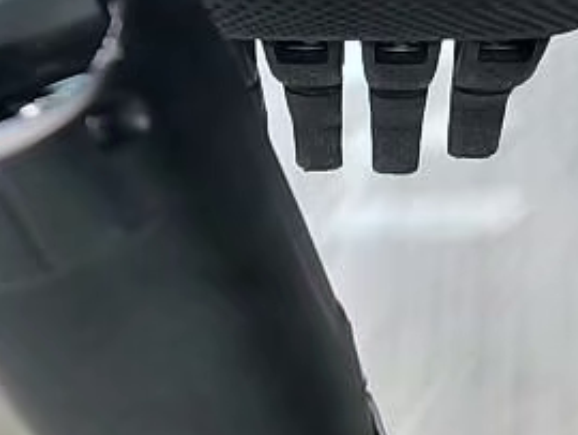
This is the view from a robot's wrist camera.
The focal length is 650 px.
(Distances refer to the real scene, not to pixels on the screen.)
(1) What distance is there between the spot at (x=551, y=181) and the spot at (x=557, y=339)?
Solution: around 16.8 centimeters
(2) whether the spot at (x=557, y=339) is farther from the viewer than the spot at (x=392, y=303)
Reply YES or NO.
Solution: NO
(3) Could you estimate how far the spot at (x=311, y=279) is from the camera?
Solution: around 6.5 centimeters
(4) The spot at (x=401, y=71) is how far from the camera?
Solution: around 12.7 centimeters
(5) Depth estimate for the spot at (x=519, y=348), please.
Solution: around 65.1 centimeters
